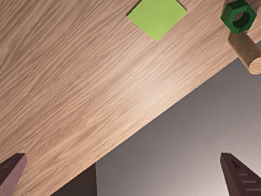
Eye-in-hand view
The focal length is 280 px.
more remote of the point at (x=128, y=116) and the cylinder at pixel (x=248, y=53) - the point at (x=128, y=116)
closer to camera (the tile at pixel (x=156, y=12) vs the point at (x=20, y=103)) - the tile at pixel (x=156, y=12)
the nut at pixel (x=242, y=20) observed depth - 392 millimetres
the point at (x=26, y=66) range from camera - 405 millimetres
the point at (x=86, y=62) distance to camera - 414 millimetres
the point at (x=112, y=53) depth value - 409 millimetres
